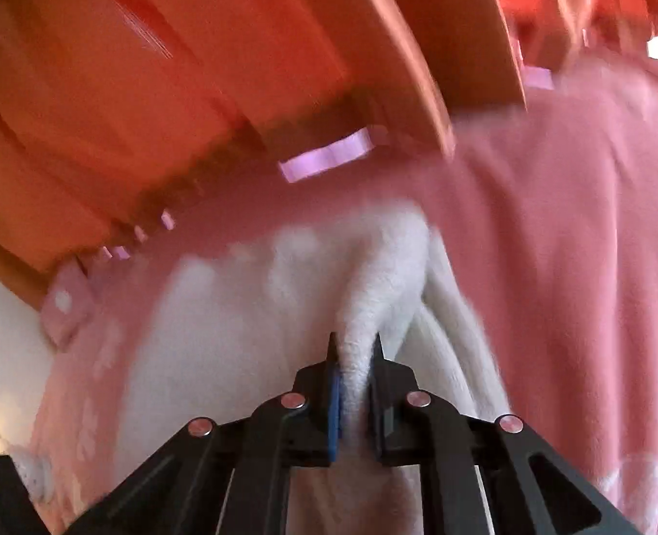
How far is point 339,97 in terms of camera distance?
309 millimetres

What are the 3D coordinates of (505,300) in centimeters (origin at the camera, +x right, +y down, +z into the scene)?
(9.9, 1.9, 14.8)

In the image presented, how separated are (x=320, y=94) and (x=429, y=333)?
298mm

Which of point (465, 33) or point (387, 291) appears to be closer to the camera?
point (387, 291)

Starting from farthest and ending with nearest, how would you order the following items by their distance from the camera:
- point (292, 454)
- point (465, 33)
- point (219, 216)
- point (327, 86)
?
point (219, 216)
point (327, 86)
point (465, 33)
point (292, 454)

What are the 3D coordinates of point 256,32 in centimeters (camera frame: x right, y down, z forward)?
(-8.2, -24.8, 24.1)

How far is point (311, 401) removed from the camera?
8.2cm

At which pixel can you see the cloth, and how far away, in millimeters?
[375,291], 119 millimeters

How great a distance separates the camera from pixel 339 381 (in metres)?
0.09

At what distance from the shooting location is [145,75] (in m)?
0.28

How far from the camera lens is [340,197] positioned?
0.28 meters

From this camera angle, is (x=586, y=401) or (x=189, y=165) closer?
(x=586, y=401)

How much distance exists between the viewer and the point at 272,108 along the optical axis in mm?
319

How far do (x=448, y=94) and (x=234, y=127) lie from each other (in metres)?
0.28

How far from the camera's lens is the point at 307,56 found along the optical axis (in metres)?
0.27

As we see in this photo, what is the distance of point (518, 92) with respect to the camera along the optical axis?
0.762ft

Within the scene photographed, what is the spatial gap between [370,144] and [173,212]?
366mm
